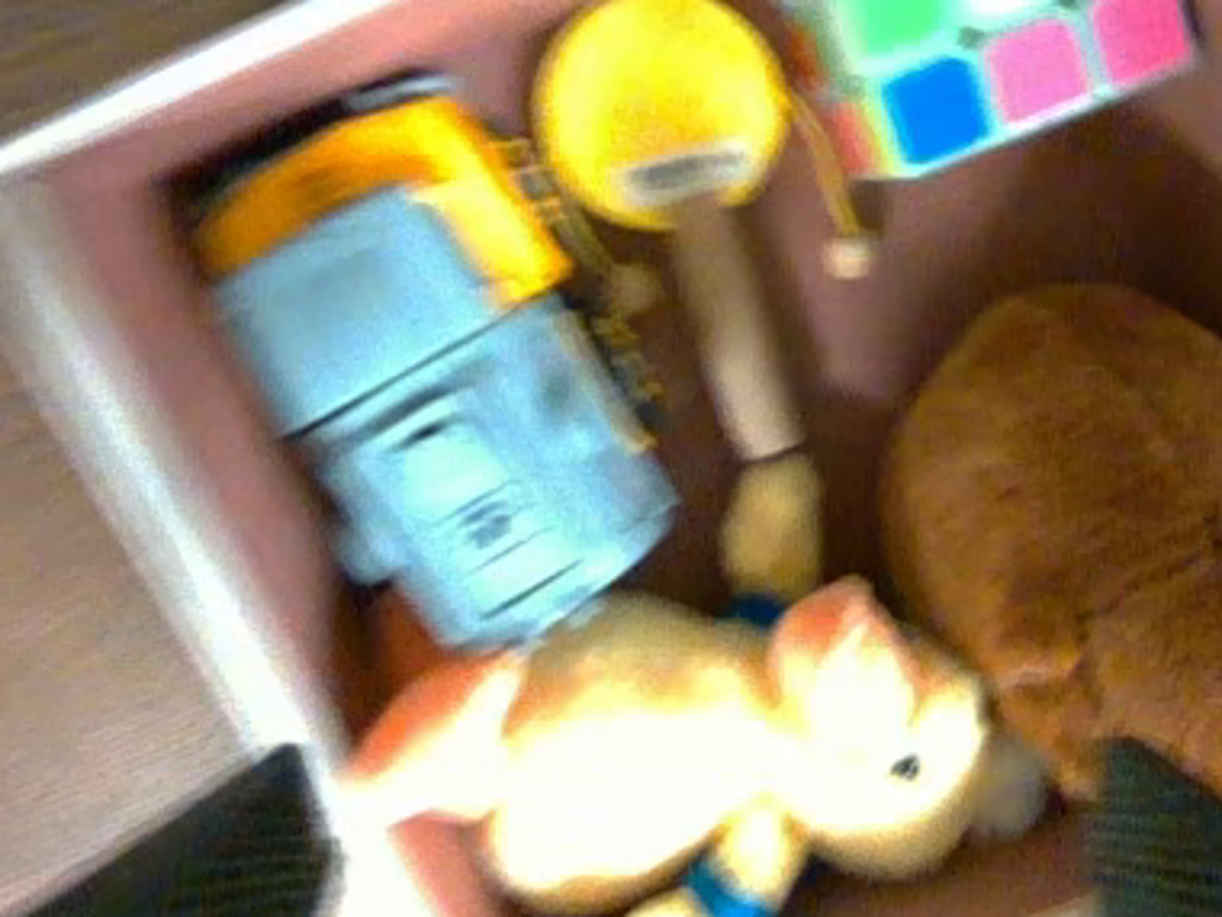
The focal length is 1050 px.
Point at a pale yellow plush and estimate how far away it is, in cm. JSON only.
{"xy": [673, 741], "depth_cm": 20.1}
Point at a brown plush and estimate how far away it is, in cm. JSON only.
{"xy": [1117, 500], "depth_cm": 16.7}
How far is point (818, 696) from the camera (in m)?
0.188
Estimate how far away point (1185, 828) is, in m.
0.078
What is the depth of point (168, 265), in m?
0.172
